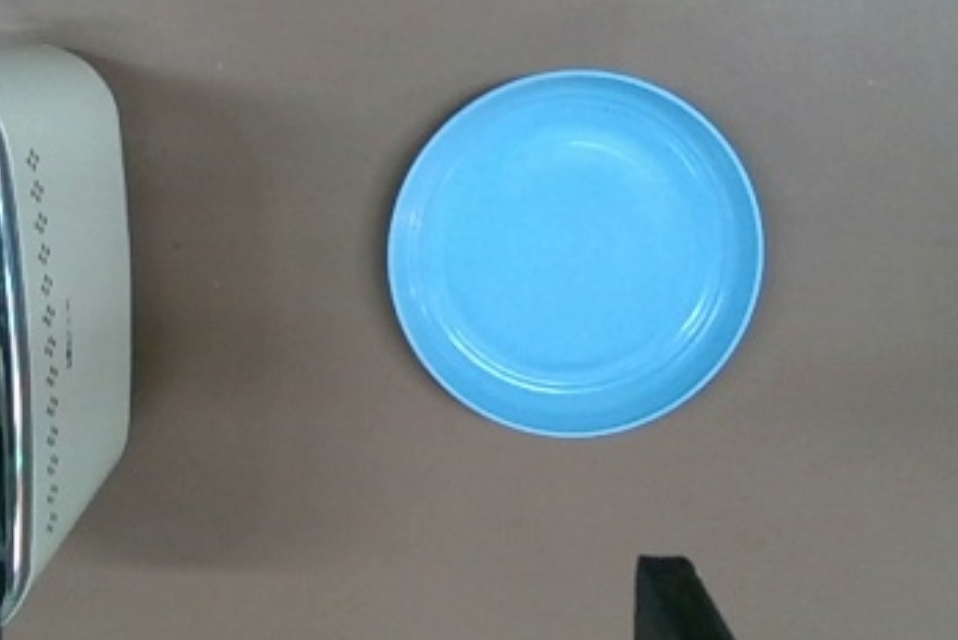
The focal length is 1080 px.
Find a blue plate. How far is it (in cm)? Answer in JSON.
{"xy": [580, 250], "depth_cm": 58.5}
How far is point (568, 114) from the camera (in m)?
0.571
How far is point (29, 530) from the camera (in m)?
0.438
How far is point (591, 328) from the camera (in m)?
0.589
